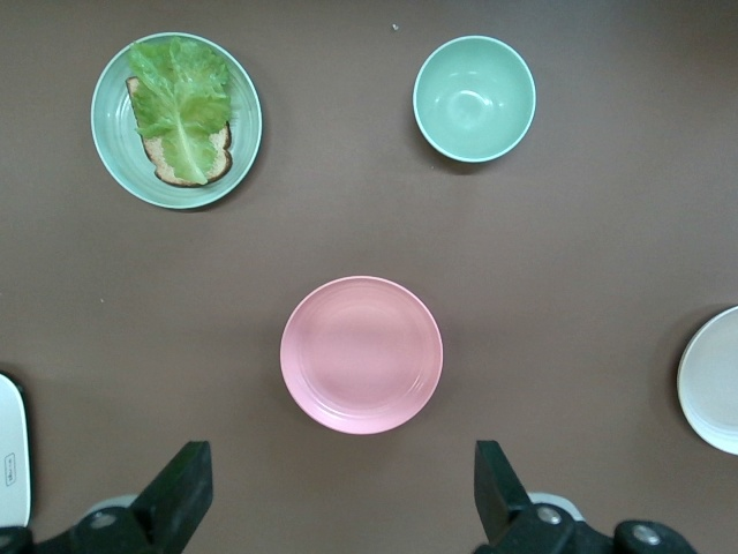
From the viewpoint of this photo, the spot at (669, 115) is 0.53m away.
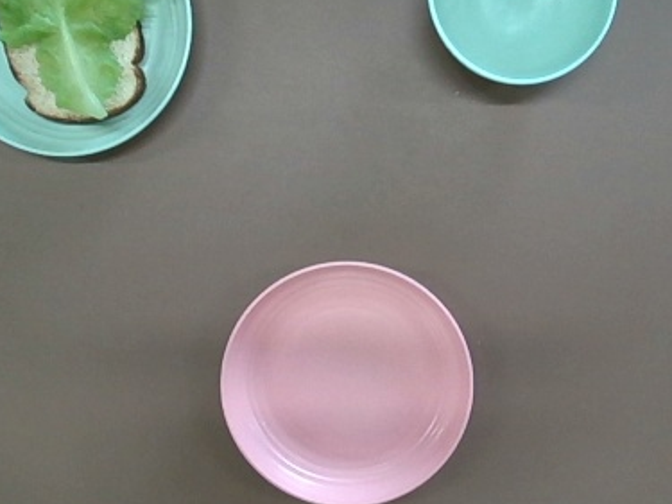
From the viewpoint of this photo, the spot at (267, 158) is 0.55m away.
